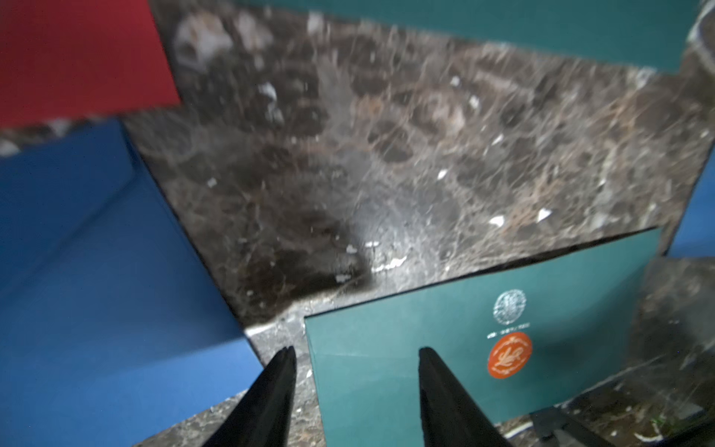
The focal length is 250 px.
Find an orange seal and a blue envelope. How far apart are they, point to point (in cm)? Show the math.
Orange seal: at (510, 354), depth ≈ 15.1 cm
Blue envelope: at (125, 348), depth ≈ 9.5 cm
Difference in the image plane ≈ 18.4 cm
Depth difference = 15.1 - 9.5 = 5.6 cm
Straight-line distance = √(difference in the image plane² + depth difference²) = √(18.4² + 5.6²) = 19.2 cm
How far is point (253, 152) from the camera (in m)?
0.089
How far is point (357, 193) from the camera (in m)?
0.102
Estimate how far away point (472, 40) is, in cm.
9.6
